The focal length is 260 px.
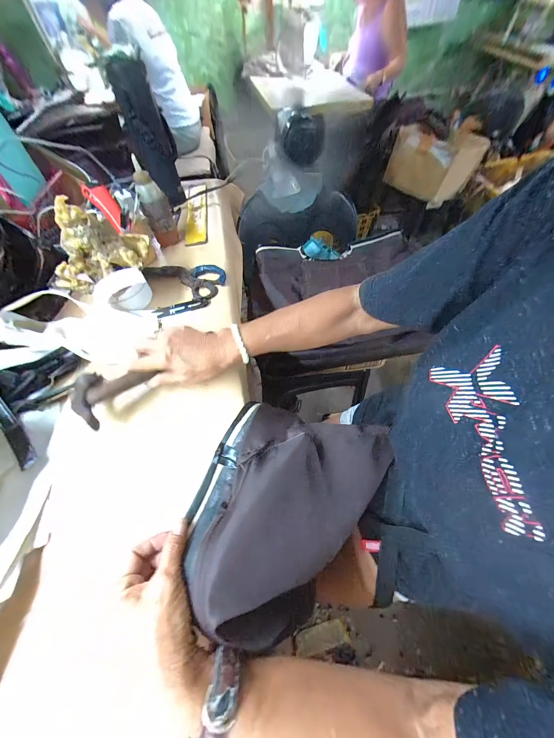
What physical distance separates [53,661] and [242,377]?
33.8cm

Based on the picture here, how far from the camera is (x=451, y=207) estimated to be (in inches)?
62.10

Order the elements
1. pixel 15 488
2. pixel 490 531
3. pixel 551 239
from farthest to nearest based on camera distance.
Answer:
pixel 15 488 > pixel 490 531 > pixel 551 239

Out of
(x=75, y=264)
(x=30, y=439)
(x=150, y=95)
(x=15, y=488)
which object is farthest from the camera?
(x=150, y=95)

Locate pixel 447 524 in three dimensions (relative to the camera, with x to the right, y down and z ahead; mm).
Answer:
(149, 136, 226)

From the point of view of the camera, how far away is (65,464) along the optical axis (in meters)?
0.315

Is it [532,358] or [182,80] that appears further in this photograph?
[182,80]

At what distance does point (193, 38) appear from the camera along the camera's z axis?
1.559m

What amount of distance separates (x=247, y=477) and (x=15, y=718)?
269 mm

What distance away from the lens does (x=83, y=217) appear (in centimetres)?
35.2

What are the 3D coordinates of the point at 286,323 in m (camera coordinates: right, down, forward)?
(0.012, -0.058, 0.331)

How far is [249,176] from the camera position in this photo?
745 mm

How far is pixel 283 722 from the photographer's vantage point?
6.85 inches

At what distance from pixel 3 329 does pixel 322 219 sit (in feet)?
2.756

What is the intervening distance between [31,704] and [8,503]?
0.175 meters

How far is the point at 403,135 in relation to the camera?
1.247m

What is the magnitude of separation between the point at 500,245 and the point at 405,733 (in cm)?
35.3

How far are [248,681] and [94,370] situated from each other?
15.51 inches

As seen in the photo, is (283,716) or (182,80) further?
(182,80)

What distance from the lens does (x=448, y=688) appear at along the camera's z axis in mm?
198

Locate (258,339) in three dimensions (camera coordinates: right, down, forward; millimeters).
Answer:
(-24, -37, 328)

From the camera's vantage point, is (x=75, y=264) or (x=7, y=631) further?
(x=75, y=264)

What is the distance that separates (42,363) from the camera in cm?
35.9
